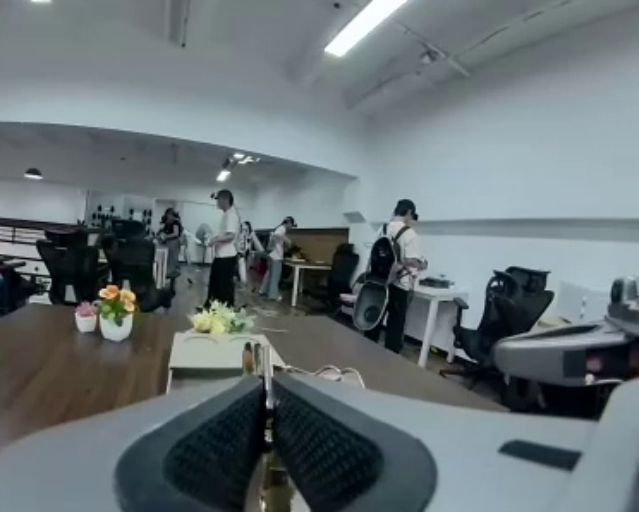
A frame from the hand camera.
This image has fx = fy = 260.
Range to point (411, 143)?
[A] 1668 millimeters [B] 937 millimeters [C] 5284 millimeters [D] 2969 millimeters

D

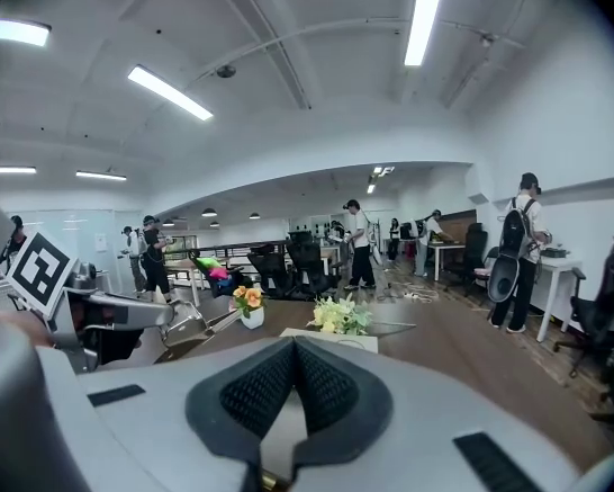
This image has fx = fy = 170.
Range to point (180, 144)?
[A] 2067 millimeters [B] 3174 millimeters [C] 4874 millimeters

B

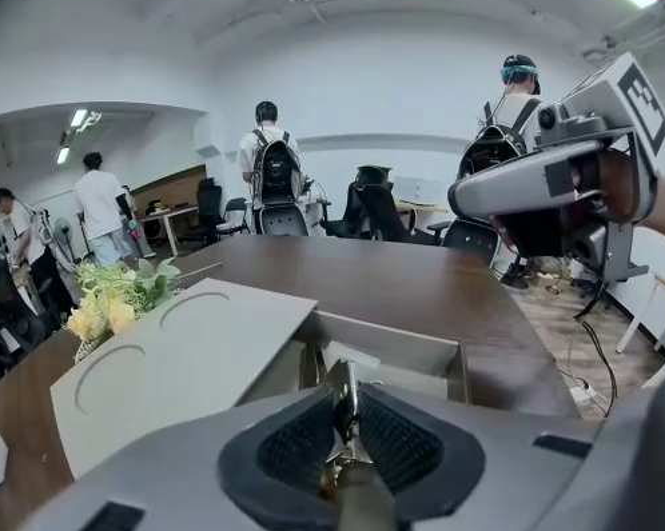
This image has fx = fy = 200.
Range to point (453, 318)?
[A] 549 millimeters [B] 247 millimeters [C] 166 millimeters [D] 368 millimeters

B

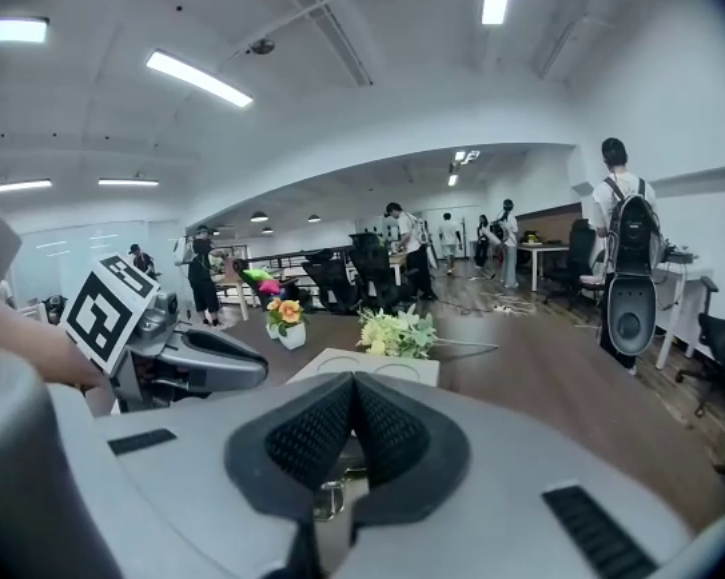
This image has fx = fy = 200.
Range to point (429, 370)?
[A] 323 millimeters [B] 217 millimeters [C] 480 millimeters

A

